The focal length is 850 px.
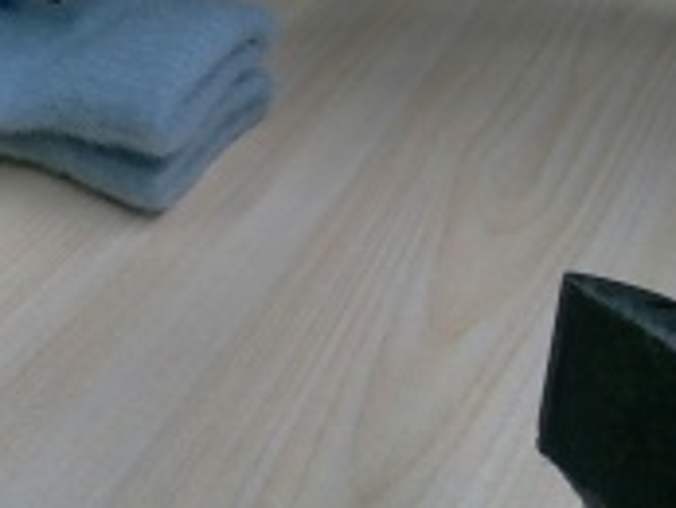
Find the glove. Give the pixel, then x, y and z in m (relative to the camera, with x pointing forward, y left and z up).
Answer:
[142,72], at (0.183, 0.043, 0.040)

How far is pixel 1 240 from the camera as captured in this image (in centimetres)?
18.0

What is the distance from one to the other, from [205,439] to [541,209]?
106 mm

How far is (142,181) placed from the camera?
185 millimetres

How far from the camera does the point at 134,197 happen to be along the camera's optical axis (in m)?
0.187

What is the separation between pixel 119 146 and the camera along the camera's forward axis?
183mm

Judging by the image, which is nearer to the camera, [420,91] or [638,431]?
[638,431]

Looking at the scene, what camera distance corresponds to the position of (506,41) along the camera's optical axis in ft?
0.878

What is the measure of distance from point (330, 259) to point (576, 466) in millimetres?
102

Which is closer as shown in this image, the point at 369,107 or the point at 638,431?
the point at 638,431

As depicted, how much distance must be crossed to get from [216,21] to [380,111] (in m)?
0.055

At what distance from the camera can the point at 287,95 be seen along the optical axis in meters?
0.233

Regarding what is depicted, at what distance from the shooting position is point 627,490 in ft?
0.301

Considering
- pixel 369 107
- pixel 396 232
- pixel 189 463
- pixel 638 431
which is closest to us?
pixel 638 431

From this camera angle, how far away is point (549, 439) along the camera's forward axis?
0.104 meters

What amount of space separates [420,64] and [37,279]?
0.429ft

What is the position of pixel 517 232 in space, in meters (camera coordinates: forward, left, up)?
(0.212, -0.041, 0.005)

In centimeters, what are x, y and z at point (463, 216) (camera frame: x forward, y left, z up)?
(21.2, -2.9, 0.9)
